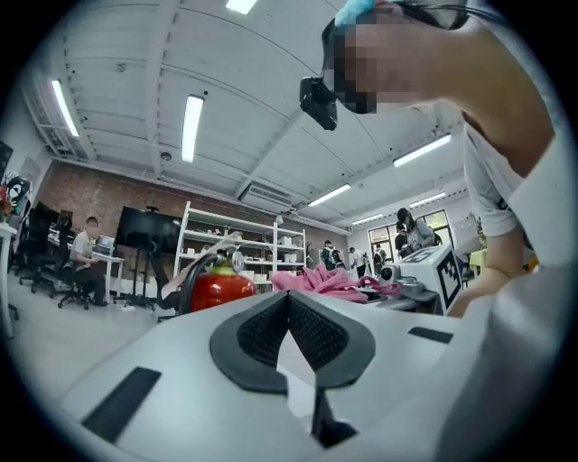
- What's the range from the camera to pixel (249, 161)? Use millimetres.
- 2614 mm
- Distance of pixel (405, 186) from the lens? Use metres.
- 3.20 m
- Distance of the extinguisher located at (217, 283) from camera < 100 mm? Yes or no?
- No
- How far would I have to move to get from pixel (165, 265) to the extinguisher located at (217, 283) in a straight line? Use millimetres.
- 3234 mm
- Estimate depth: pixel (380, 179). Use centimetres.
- 306 cm
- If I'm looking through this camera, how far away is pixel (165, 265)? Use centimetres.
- 221 cm
